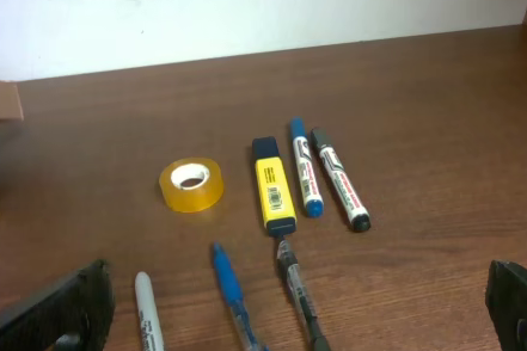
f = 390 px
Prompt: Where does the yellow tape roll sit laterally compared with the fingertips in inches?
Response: 4.1 in left

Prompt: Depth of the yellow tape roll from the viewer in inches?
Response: around 14.0 in

